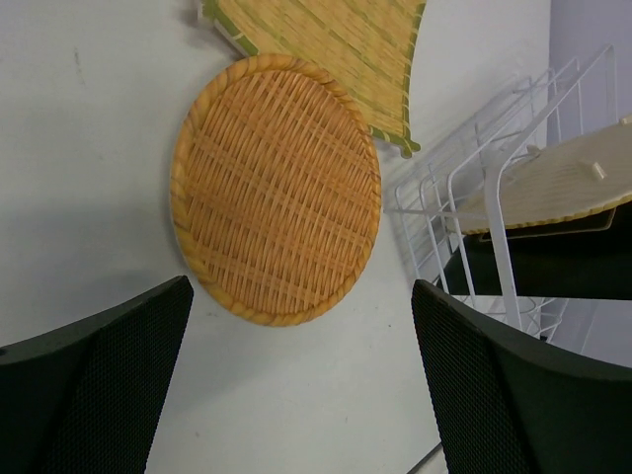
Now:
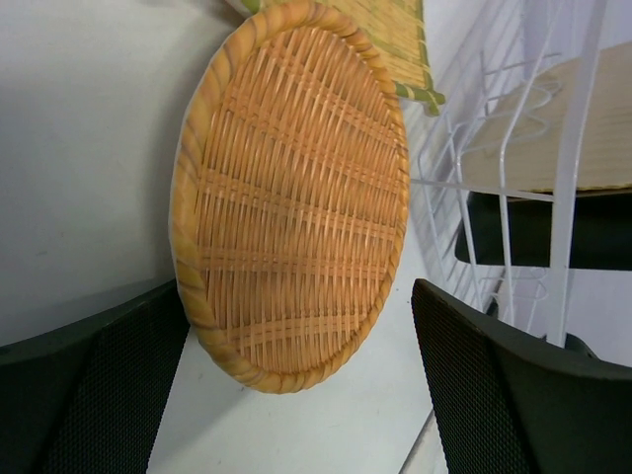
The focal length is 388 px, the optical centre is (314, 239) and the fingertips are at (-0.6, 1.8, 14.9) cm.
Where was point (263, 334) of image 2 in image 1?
[227, 264]
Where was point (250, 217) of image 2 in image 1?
[233, 181]
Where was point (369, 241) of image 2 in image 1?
[339, 241]
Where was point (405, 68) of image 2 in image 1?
[386, 120]
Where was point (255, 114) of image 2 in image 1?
[246, 115]
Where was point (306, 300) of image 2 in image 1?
[272, 262]
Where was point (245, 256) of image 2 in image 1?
[224, 204]
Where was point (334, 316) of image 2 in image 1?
[295, 285]
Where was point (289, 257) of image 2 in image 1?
[262, 224]
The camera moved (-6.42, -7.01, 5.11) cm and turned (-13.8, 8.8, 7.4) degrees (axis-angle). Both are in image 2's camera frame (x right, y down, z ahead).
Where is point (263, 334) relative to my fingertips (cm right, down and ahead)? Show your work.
Same point in image 1: (227, 264)
Lens distortion: small
Corrected for the turn = (227, 264) rotated by (13.8, -8.8, -7.4) degrees = (158, 185)
Parallax in y = 185 − 334 = -149 px
Pixels from centre = 185 − 239 = -54 px
Depth = (focal length × move down − pixels from centre × move ahead) ÷ parallax = (388 × (-7.01) − (-54) × 5.11) ÷ (-149) = (-2719.88 − (-275.94)) ÷ (-149) = -2443.94 ÷ (-149) = 16.4 cm
Right of the camera = (x − centre x) × depth ÷ focal length = (263 − 314) × 16.4 ÷ 388 = -2.2 cm
Down from the camera = (y − centre y) × depth ÷ focal length = (334 − 239) × 16.4 ÷ 388 = 4.0 cm
Offset = (right, down, depth) − fingertips = (-2.2, 4.0, 16.4) − (-0.6, 1.8, 14.9) = (-1.6, 2.2, 1.5) cm
Between the fingers? no
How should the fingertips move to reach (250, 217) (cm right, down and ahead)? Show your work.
Same point in image 1: (233, 181)
Lens distortion: small
Corrected for the turn = (233, 181) rotated by (13.8, -8.8, -7.4) degrees = (146, 91)
Parallax in y = 91 − 217 = -126 px
Pixels from centre = 91 − 239 = -148 px
Depth = (focal length × move down − pixels from centre × move ahead) ÷ parallax = (388 × (-7.01) − (-148) × 5.11) ÷ (-126) = (-2719.88 − (-756.28)) ÷ (-126) = -1963.6 ÷ (-126) = 15.6 cm
Right of the camera = (x − centre x) × depth ÷ focal length = (250 − 314) × 15.6 ÷ 388 = -2.6 cm
Down from the camera = (y − centre y) × depth ÷ focal length = (217 − 239) × 15.6 ÷ 388 = -0.9 cm
Offset = (right, down, depth) − fingertips = (-2.6, -0.9, 15.6) − (-0.6, 1.8, 14.9) = (-2.0, -2.7, 0.7) cm
Between the fingers? no
